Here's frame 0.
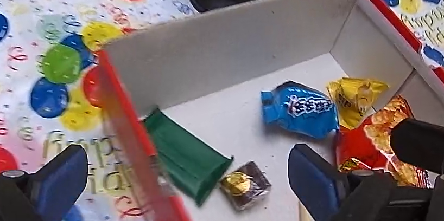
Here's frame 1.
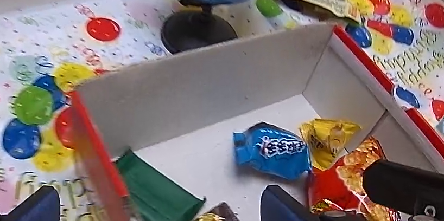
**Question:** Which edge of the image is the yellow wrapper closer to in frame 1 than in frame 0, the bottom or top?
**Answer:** Bottom

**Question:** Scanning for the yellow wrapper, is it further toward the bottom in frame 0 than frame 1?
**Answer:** No

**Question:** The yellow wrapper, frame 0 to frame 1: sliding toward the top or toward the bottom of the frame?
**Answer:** Toward the bottom

